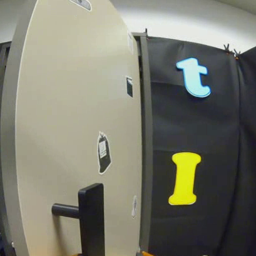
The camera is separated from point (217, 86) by 42.6 in.
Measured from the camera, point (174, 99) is 40.8 in away.
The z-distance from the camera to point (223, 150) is 40.6 in.
